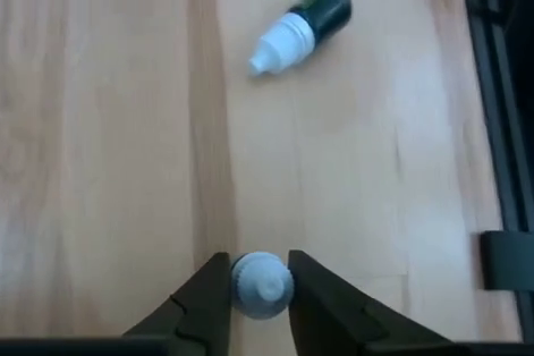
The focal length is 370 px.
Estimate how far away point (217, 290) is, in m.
0.079
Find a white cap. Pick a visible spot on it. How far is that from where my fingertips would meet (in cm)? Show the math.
Where the fingertips would meet: at (263, 270), depth ~ 11.0 cm
White cap: at (286, 44), depth ~ 13.4 cm
Ahead = object depth - fingertip depth = 13.4 - 11.0 = 2.4 cm
Right of the fingertips ~ 1.1 cm
Down from the fingertips ~ -7.8 cm
Distance = sqrt(ahead**2 + right**2 + down**2) = sqrt(2.4**2 + 1.1**2 + (-7.8)**2) = 8.2 cm
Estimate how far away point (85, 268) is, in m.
0.119
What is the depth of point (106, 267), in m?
0.121
